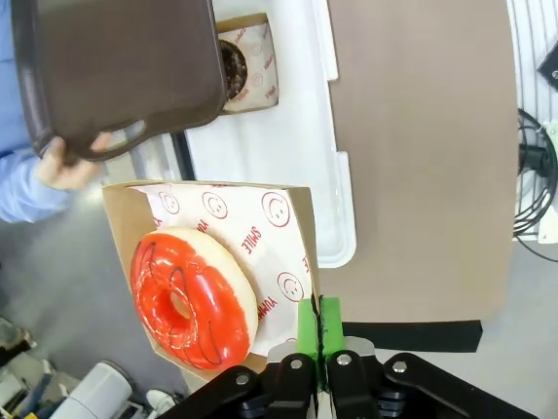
How far from the camera would you say point x=524, y=383 is? Roughly is fine. Spell it out. five feet
Now determine: point x=135, y=381 or the brown cardboard tray at x=295, y=223, which is farther from the camera? point x=135, y=381
Is it more than 0.3 feet from the camera to the red-glazed donut at x=191, y=296? yes
What's the range from the camera to point x=80, y=414? Roughly is fine. Spell it out. seven feet
Am I right that point x=486, y=216 is closer to the camera than point x=477, y=368, or not? yes
Is point x=143, y=382 farther from the camera than point x=283, y=170, or is it the other way around? point x=143, y=382
If I drew a straight line from point x=477, y=368 to the brown cardboard tray at x=295, y=223, how long would it be? Roughly is fine. Spell it out. six feet
